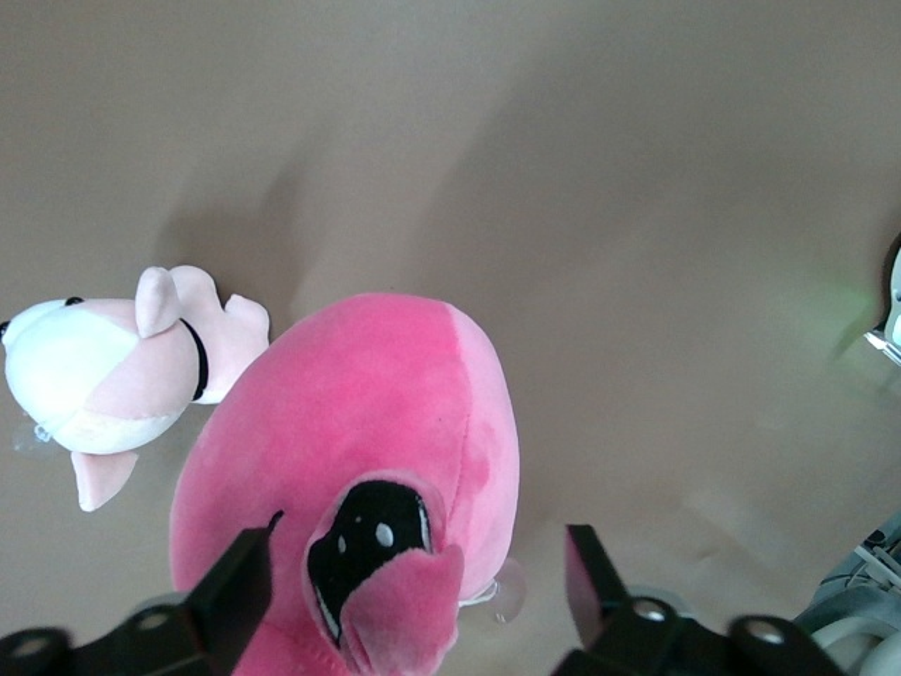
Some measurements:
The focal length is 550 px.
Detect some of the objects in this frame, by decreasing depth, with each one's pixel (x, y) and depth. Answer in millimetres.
- white dog plush toy: [100, 379]; 324 mm
- pink plush toy: [380, 427]; 168 mm

